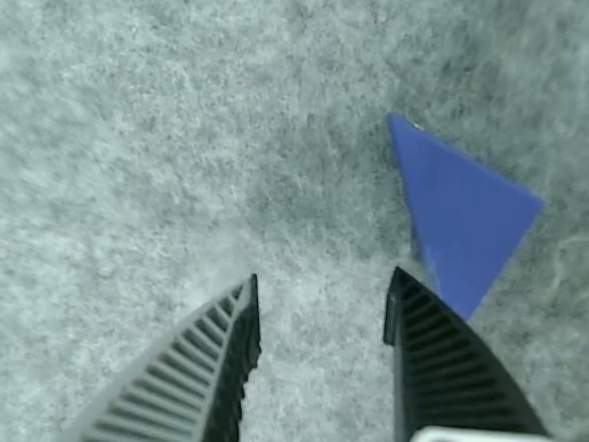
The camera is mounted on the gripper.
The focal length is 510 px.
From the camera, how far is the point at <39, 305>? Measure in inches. ~5.7 inches
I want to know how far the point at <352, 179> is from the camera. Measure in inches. ~5.4 inches
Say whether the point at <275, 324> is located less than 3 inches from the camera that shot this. no
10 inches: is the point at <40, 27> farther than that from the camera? no
